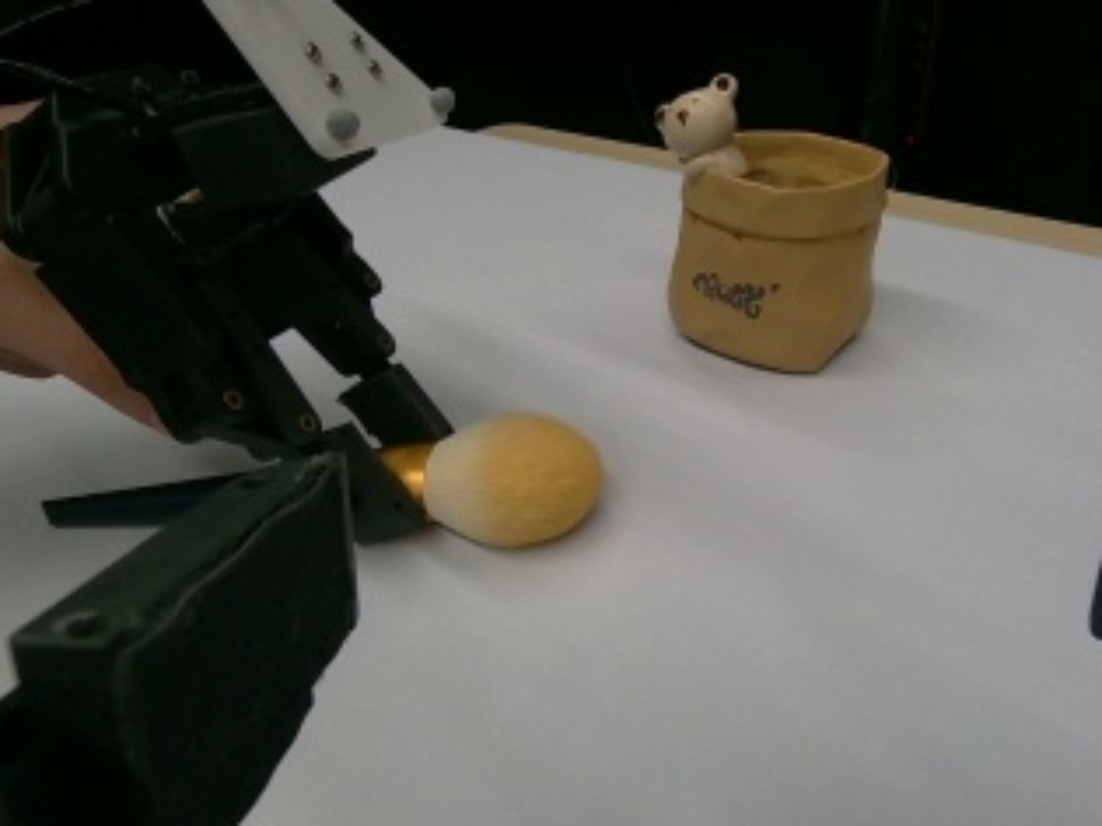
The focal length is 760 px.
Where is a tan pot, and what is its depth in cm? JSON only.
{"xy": [778, 225], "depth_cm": 27.2}
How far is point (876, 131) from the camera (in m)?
1.748
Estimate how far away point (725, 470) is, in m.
0.260
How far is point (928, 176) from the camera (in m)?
1.771
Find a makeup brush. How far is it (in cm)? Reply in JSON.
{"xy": [505, 481], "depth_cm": 22.3}
